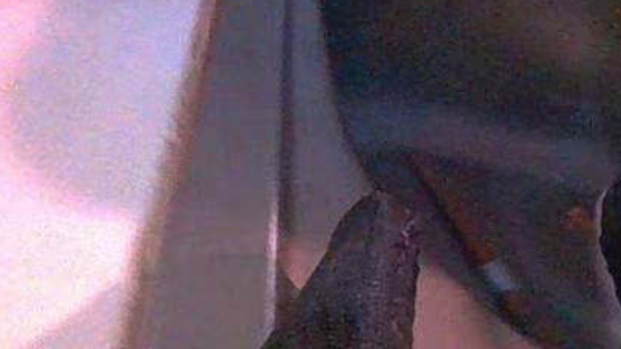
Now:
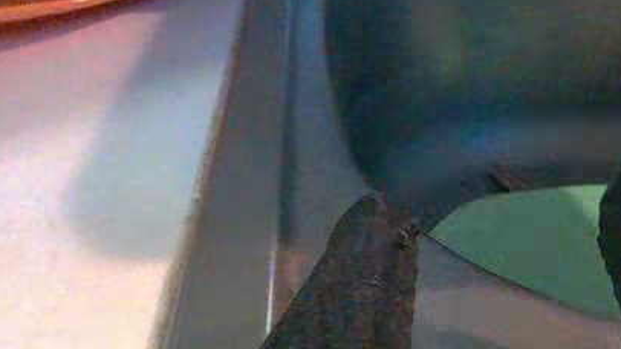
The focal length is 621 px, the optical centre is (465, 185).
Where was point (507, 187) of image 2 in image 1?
[424, 169]
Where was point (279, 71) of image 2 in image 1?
[270, 5]
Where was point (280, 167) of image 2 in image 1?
[274, 131]
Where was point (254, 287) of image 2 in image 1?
[247, 281]
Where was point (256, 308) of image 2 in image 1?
[249, 310]
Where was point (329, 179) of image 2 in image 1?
[327, 161]
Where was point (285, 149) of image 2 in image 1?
[278, 108]
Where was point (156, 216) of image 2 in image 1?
[120, 153]
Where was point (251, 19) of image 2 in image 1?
out of view
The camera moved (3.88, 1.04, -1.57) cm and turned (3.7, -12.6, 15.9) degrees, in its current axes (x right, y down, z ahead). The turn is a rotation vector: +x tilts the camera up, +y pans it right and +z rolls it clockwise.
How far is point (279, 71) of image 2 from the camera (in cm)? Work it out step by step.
In image 1: (270, 5)
Lens distortion: small
Corrected for the turn = (270, 5) rotated by (-3.7, 12.6, -15.9) degrees = (379, 93)
Shift in x = 379 − 279 = 100 px
Pixels from centre = 379 − 465 = -86 px
Depth = (focal length × move right − pixels from centre × move ahead) / shift = (621 × 3.88 − (-86) × (-1.57)) / 100 = (2409.48 − 135.02) / 100 = 2274.46 / 100 = 22.7 cm
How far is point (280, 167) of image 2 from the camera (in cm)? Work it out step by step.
In image 1: (274, 131)
Lens distortion: small
Corrected for the turn = (274, 131) rotated by (-3.7, 12.6, -15.9) degrees = (413, 206)
Shift in x = 413 − 280 = 133 px
Pixels from centre = 413 − 465 = -52 px
Depth = (focal length × move right − pixels from centre × move ahead) / shift = (621 × 3.88 − (-52) × (-1.57)) / 133 = (2409.48 − 81.64) / 133 = 2327.84 / 133 = 17.5 cm
